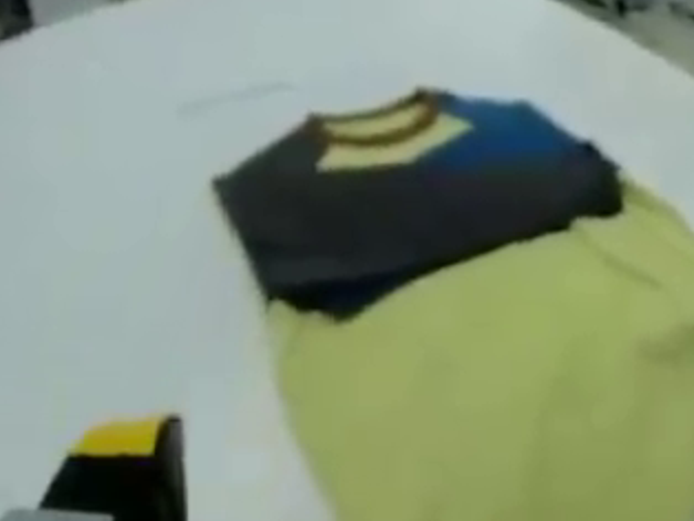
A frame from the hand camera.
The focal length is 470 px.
(1) Tell me how far into the scene the spot at column 527, row 440 sits, measured from the camera.
a) 33.1 cm b) 10.5 cm c) 15.4 cm d) 22.6 cm
Solution: d) 22.6 cm
(2) Tell me how far into the scene the spot at column 326, row 34 sits, measured from the camera.
a) 12.9 cm b) 61.6 cm c) 28.2 cm
Solution: b) 61.6 cm
(3) Tell me how far into the scene the spot at column 582, row 360 sits, measured from the camera.
a) 48.3 cm b) 13.4 cm c) 7.1 cm d) 25.5 cm
Solution: d) 25.5 cm
(4) Tell me how far into the scene the spot at column 414, row 299 sits, measured from the camera.
a) 18.3 cm b) 29.8 cm
Solution: b) 29.8 cm
